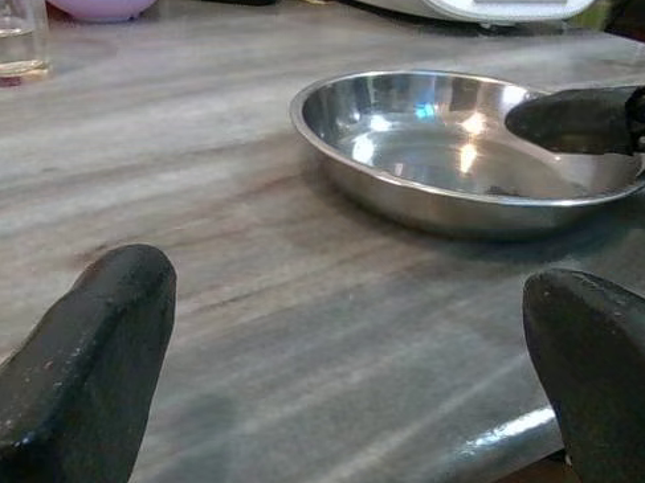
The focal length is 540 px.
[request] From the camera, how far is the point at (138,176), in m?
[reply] 0.230 m
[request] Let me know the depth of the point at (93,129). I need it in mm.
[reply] 271 mm
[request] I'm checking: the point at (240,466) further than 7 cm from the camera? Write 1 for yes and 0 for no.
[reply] 1
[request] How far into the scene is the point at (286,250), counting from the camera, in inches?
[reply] 7.4 in
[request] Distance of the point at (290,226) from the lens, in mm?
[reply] 202 mm
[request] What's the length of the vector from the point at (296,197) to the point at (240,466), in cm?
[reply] 12.3 cm
